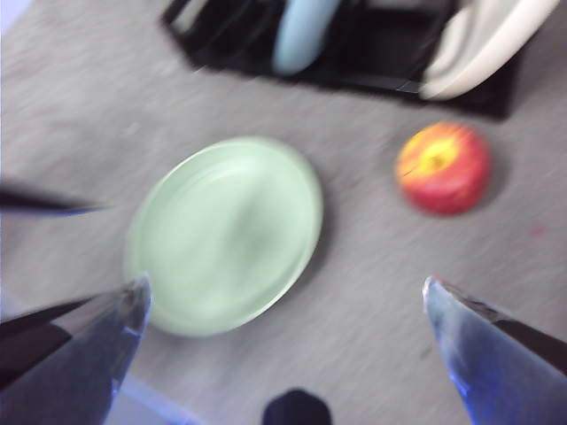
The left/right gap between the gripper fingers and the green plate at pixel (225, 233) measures 0.07 m left.
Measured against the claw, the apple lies right.
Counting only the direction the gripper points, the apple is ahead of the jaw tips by 0.19 m.
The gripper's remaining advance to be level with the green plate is 0.27 m.
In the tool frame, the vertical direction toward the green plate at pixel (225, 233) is down.
